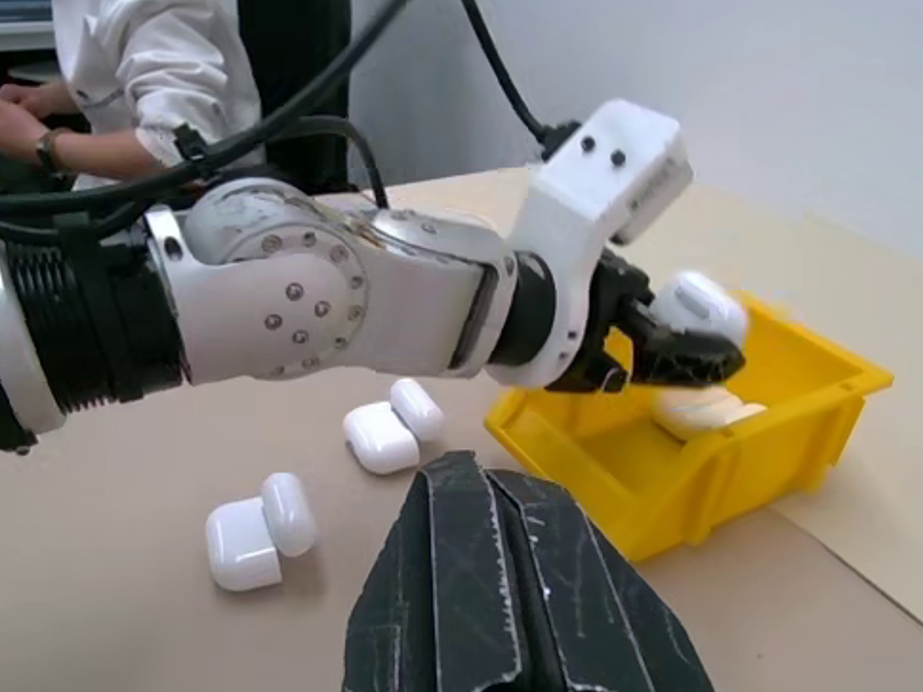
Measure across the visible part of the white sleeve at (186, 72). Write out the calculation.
Actual span ~ 13.3 cm
Endpoints: (119, 76), (226, 70)
Span in the image = sqrt((226 - 119)**2 + (76 - 70)**2) = 107 px
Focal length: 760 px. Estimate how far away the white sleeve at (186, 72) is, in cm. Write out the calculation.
Depth = focal length * actual span / span in the image = 760 * 13.3 / 107 = 94.5 cm
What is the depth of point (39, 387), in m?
0.230
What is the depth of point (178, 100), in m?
0.949
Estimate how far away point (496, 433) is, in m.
0.399
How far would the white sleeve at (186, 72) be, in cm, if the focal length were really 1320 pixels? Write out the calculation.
Depth = focal length * actual span / span in the image = 1320 * 13.3 / 107 = 164.1 cm
